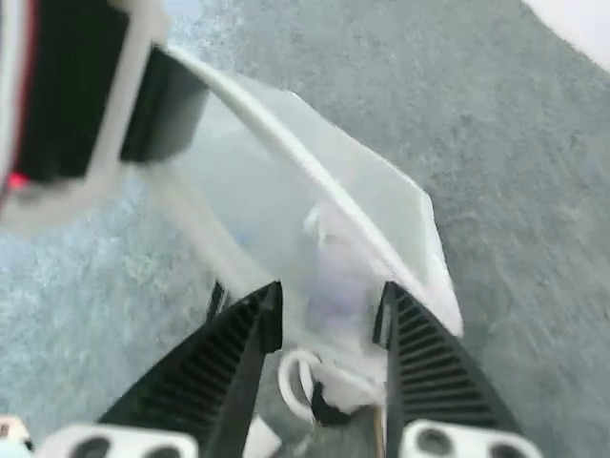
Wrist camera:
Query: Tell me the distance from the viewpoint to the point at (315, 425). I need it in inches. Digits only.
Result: 9.6
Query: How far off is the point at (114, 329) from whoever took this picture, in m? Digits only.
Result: 0.257
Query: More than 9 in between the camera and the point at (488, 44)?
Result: Yep
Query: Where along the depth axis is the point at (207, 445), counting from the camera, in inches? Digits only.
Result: 3.0
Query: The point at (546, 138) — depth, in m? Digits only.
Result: 0.313
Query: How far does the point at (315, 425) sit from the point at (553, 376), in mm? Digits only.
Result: 144
